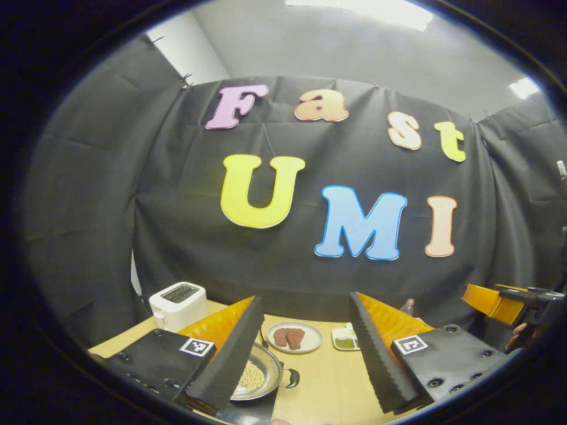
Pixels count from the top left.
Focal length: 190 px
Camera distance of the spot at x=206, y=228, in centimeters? Close to 75.2 centimeters.
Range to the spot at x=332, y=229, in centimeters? Looks like 69.3 centimeters.
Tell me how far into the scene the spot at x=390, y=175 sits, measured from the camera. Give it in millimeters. 687 millimeters.
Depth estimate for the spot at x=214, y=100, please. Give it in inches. Its depth is about 33.1 inches.
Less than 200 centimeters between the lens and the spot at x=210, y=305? yes
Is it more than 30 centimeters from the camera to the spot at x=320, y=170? yes
